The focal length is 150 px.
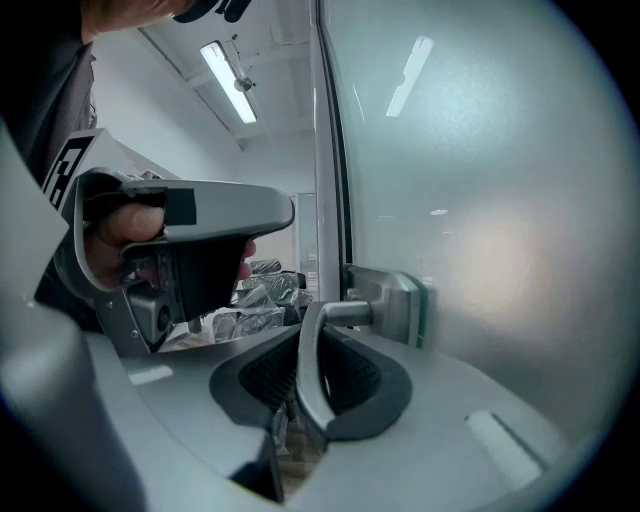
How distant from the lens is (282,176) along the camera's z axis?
2778 millimetres

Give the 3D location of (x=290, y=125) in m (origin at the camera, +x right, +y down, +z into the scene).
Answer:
(-0.536, -2.467, 2.344)

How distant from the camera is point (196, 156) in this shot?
74.43 inches

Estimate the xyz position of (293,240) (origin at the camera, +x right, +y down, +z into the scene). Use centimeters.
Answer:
(-48.9, -27.4, 290.7)

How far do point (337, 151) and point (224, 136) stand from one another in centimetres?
352.7

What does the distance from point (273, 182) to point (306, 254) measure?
5.241 feet

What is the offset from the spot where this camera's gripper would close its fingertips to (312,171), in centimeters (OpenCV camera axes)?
(-11.2, -167.2, 261.7)

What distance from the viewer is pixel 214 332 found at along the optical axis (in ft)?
3.412

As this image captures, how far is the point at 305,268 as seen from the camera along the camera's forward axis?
294.7 cm

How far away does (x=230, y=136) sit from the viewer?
2.431m

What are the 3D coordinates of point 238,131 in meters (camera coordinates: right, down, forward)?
(-1.619, -2.493, 2.341)

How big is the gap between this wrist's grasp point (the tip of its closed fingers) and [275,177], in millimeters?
3241

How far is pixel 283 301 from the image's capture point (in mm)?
1453

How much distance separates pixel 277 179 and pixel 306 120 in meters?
1.264

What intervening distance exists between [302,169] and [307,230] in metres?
1.226

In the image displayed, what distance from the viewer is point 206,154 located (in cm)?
206.6

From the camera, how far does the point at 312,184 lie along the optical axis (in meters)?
2.749

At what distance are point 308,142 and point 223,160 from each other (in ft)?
5.838

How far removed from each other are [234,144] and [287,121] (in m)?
1.321

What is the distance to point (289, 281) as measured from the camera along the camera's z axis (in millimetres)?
1571
